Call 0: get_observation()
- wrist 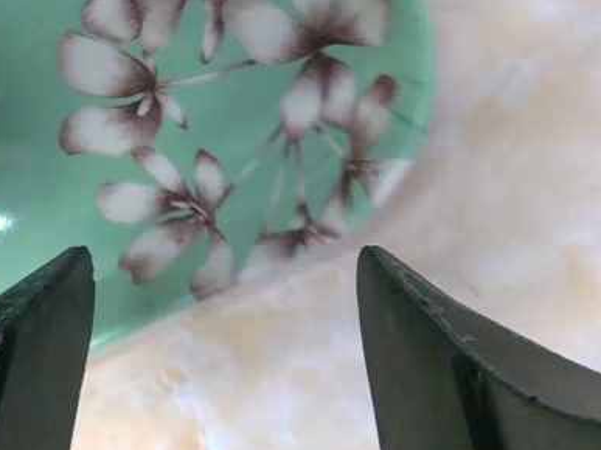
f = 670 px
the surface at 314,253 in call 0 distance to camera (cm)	19
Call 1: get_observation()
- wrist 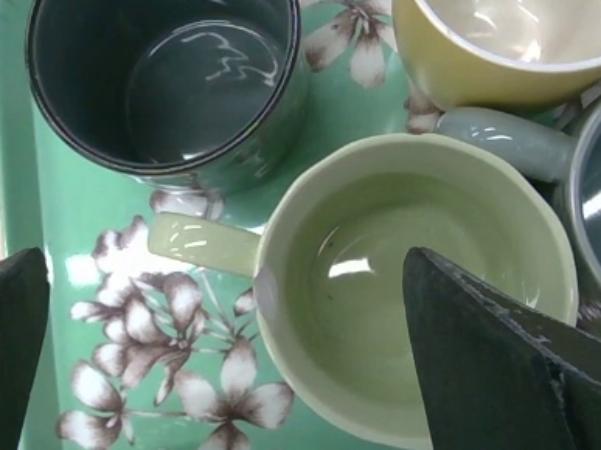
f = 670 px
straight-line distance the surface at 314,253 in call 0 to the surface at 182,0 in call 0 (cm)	8
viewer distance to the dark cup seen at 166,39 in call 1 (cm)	28
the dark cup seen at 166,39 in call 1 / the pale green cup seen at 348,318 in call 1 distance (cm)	14
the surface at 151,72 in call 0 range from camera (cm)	16
